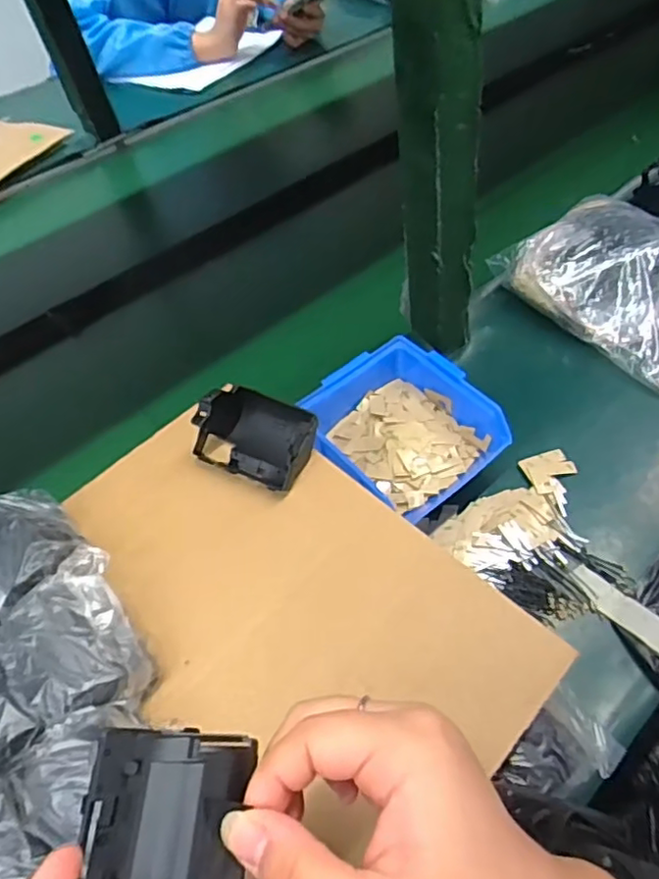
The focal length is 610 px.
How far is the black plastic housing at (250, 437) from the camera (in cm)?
40.4
